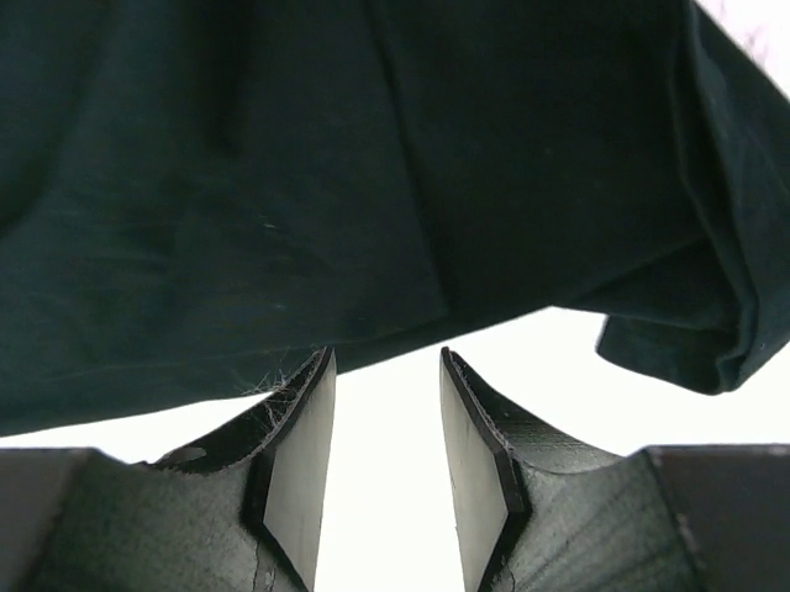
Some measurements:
- how far from the black cloth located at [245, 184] are the gripper tips right now
[A] 3.1 inches
[B] 1.9 inches
- [A] 3.1 inches
